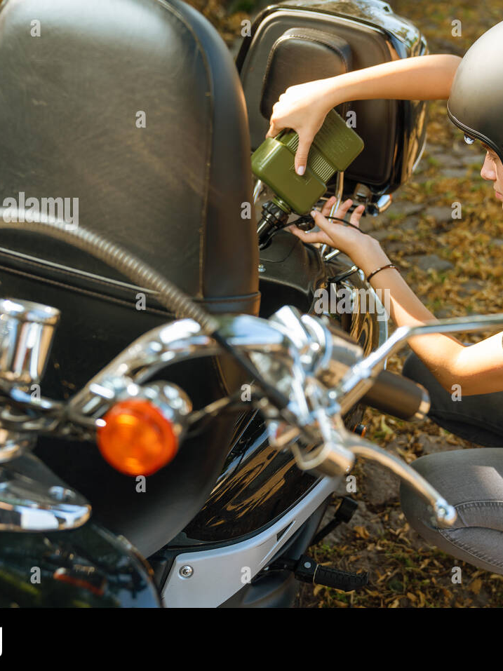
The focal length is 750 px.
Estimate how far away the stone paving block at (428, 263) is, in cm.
387.3
